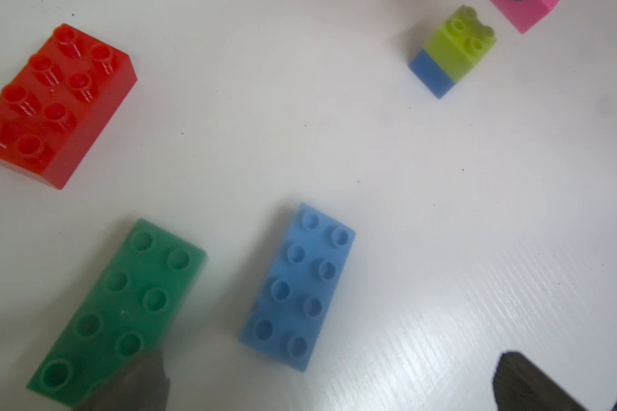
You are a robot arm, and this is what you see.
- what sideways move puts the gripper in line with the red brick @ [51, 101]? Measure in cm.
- 11.5 cm to the left
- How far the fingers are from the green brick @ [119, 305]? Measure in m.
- 0.087 m
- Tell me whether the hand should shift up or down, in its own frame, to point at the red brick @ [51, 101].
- up
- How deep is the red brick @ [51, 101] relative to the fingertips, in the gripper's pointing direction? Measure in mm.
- 76 mm
